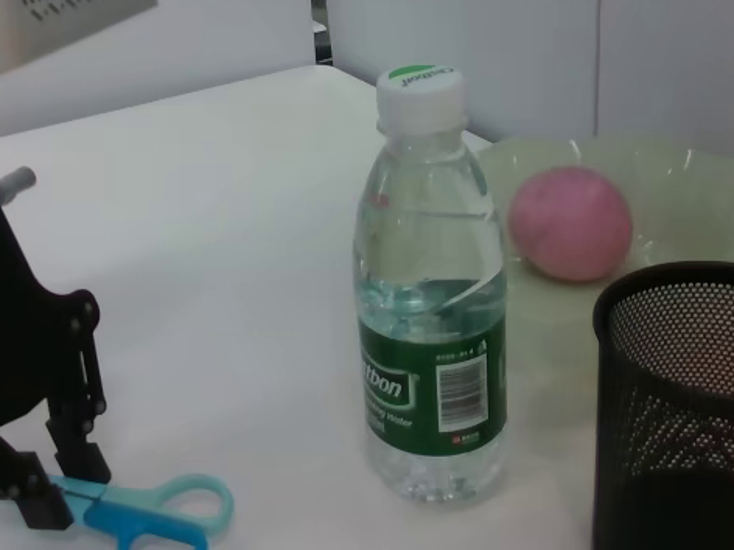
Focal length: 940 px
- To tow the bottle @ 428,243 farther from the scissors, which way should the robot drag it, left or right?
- right
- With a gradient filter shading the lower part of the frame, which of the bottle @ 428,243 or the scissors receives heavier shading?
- the scissors
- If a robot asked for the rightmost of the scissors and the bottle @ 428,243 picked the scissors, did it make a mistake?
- yes
